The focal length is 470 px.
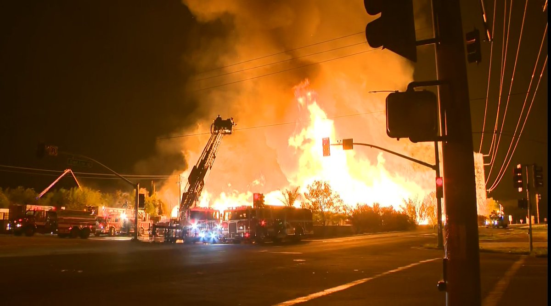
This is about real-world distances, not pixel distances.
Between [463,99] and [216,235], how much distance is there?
3243 cm

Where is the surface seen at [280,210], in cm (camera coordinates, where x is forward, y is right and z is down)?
(3534, 37, 436)

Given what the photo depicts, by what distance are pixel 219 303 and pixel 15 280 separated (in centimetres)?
641

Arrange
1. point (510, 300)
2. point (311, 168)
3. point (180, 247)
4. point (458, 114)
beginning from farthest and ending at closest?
point (311, 168) → point (180, 247) → point (510, 300) → point (458, 114)

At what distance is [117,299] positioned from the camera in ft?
31.5

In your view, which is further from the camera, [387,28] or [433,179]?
[433,179]

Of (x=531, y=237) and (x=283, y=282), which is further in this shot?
(x=531, y=237)

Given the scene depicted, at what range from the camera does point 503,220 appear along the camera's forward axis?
67312 millimetres

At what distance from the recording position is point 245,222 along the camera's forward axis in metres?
33.5

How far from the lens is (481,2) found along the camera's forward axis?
22.0 ft

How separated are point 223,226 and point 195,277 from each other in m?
21.4

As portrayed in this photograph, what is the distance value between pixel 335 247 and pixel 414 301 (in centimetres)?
1677

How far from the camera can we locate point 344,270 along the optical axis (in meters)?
14.9

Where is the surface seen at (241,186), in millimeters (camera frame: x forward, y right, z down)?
(70188, -5158, 5054)

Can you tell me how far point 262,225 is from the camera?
33.6 meters

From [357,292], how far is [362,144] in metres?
17.8

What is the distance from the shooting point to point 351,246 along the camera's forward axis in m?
27.2

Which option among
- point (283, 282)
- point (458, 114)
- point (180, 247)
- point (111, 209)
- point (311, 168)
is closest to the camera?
point (458, 114)

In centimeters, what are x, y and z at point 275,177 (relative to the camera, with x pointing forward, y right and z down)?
(6938, 3, 370)

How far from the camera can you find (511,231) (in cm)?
5309

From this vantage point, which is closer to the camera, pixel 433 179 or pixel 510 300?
pixel 510 300

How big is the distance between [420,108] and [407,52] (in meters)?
0.52

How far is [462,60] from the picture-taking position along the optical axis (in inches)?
144
